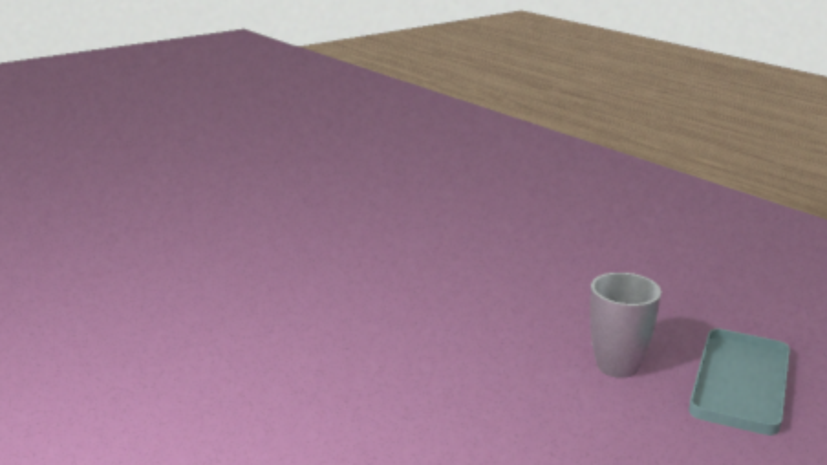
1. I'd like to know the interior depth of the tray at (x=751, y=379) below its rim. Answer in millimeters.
8
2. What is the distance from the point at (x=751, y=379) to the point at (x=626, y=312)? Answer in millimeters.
132
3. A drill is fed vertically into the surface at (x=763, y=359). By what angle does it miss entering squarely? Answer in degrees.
0
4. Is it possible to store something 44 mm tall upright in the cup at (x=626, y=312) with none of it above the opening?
Yes.
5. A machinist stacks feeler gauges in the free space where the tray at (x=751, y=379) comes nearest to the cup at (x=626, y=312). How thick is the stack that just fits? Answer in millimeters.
44
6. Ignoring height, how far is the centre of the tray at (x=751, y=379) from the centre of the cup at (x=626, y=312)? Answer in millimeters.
102
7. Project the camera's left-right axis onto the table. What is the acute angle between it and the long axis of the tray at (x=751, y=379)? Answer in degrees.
66
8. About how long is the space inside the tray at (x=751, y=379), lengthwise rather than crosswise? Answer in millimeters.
127
